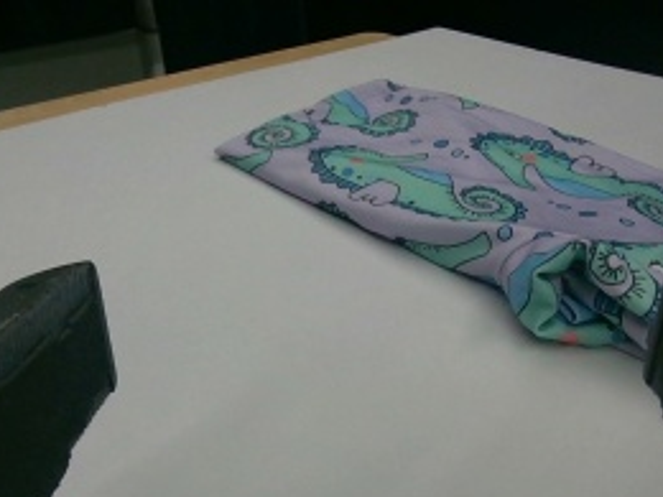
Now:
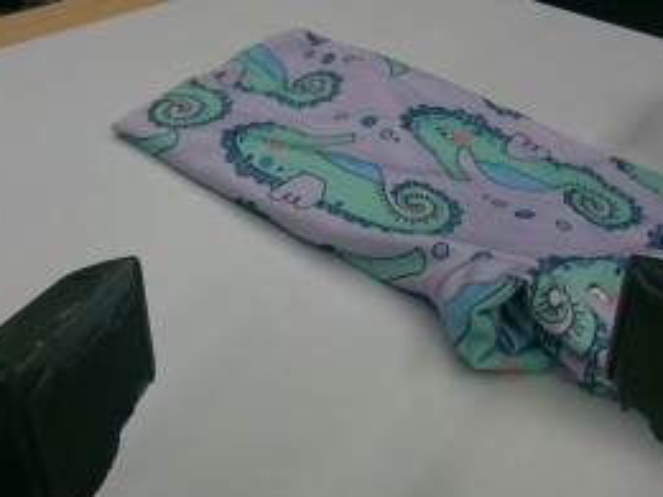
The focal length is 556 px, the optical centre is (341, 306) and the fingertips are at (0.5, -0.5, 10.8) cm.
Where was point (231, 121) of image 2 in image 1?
[318, 144]
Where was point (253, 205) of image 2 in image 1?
[333, 206]
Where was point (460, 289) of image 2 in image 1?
[522, 261]
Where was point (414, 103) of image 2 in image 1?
[483, 130]
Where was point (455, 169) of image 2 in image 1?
[521, 180]
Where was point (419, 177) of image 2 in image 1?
[486, 183]
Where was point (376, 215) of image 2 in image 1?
[445, 209]
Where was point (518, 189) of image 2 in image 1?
[582, 197]
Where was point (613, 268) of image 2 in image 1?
out of view
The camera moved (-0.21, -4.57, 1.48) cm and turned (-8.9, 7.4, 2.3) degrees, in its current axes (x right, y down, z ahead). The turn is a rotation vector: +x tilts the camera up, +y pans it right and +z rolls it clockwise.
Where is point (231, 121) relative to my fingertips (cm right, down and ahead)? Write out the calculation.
Match in image 1: (318, 144)
Lens distortion: small
Without the rotation = (318, 144) rotated by (8.9, -7.4, -2.3) degrees = (233, 44)
Shift in y = 44 − 121 = -77 px
Pixels from centre = 44 − 306 = -262 px
Depth = (focal length × move down − pixels from centre × move ahead) ÷ shift = (556 × (-4.57) − (-262) × 1.48) ÷ (-77) = (-2540.92 − (-387.76)) ÷ (-77) = -2153.16 ÷ (-77) = 28.0 cm
Right of the camera = (x − centre x) × depth ÷ focal length = (231 − 341) × 28.0 ÷ 556 = -5.5 cm
Down from the camera = (y − centre y) × depth ÷ focal length = (121 − 306) × 28.0 ÷ 556 = -9.3 cm
From the fingertips = (right, down, depth) − fingertips = (-5.5, -9.3, 28.0) − (0.5, -0.5, 10.8) = (-6.0, -8.8, 17.2) cm
Would the fingertips close on that exact spot? no
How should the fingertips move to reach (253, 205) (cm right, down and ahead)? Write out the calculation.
Match in image 1: (333, 206)
Lens distortion: small
Without the rotation = (333, 206) rotated by (8.9, -7.4, -2.3) degrees = (253, 114)
Shift in y = 114 − 205 = -91 px
Pixels from centre = 114 − 306 = -192 px
Depth = (focal length × move down − pixels from centre × move ahead) ÷ shift = (556 × (-4.57) − (-192) × 1.48) ÷ (-91) = (-2540.92 − (-284.16)) ÷ (-91) = -2256.76 ÷ (-91) = 24.8 cm
Right of the camera = (x − centre x) × depth ÷ focal length = (253 − 341) × 24.8 ÷ 556 = -3.9 cm
Down from the camera = (y − centre y) × depth ÷ focal length = (205 − 306) × 24.8 ÷ 556 = -4.5 cm
From the fingertips = (right, down, depth) − fingertips = (-3.9, -4.5, 24.8) − (0.5, -0.5, 10.8) = (-4.4, -4.0, 14.0) cm
Would the fingertips close on that exact spot? no
